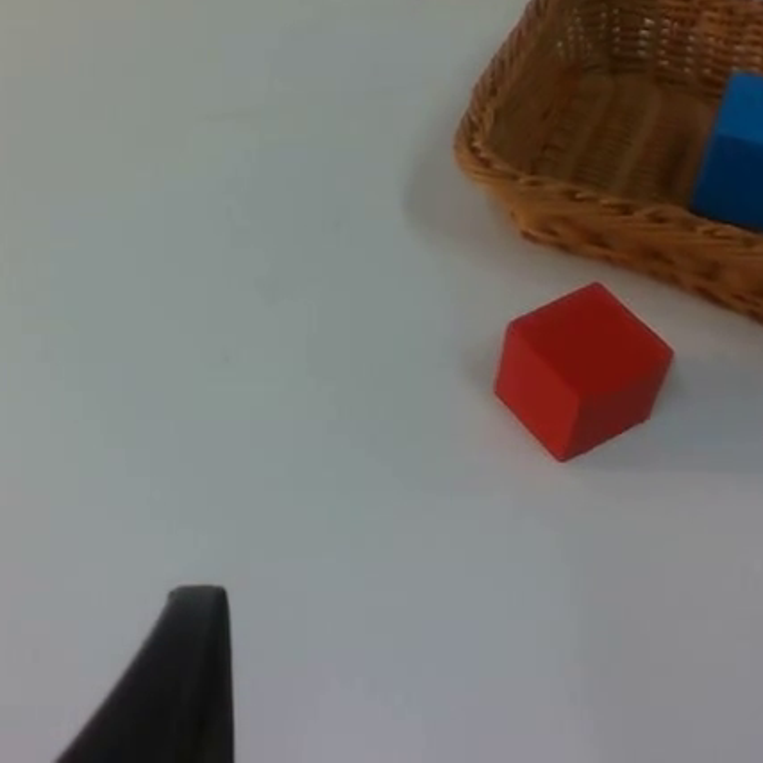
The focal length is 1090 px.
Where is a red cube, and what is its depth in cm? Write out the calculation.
Pixel: (581, 370)
Edge pixels: (528, 313), (634, 425)
Apparent size = √((634 − 528)² + (425 − 313)²) = 154 px
Actual size ≈ 6.9 cm
Depth = focal length × actual size ÷ apparent size = 1090 × 6.9 ÷ 154 = 48.8 cm
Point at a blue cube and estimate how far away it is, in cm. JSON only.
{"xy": [760, 174], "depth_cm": 51.8}
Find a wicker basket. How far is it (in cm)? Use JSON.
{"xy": [590, 118], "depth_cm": 60.7}
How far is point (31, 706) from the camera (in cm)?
41.2
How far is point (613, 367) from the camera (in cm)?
45.0
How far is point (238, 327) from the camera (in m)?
0.53
